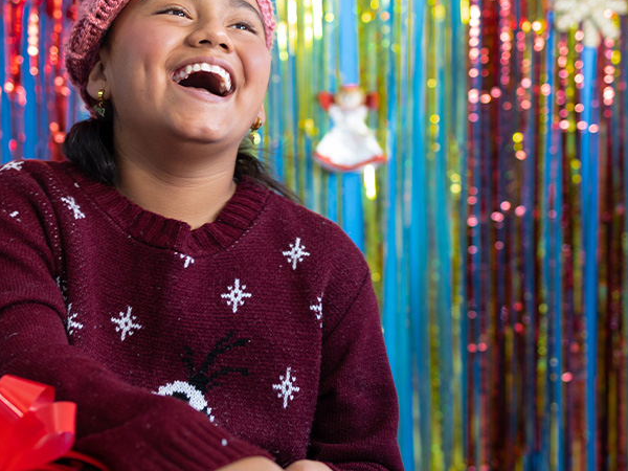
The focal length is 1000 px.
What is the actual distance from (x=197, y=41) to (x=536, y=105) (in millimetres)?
1549

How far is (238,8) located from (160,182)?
0.23 m

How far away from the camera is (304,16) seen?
2629 mm

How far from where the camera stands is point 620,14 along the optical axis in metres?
2.49

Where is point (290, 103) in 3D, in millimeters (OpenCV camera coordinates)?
(-61, -347, 2636)

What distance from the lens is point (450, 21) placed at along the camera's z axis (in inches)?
102

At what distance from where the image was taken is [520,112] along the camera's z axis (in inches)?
100

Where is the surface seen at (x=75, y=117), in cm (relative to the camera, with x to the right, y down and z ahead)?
(-61, -30, 259)

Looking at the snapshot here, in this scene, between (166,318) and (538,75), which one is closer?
(166,318)

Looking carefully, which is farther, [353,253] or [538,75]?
[538,75]

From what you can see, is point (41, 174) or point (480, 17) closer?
point (41, 174)

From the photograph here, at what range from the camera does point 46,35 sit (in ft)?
8.42

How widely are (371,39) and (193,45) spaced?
1502 millimetres

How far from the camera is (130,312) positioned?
114cm

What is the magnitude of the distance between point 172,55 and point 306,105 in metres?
1.48

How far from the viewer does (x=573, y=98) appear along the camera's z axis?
2.53m

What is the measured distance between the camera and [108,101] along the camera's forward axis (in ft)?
4.36

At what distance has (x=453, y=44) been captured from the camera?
2591mm

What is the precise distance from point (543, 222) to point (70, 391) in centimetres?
188

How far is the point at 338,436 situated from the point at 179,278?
0.88 feet

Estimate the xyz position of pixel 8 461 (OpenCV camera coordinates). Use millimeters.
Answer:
(-222, 164, 728)
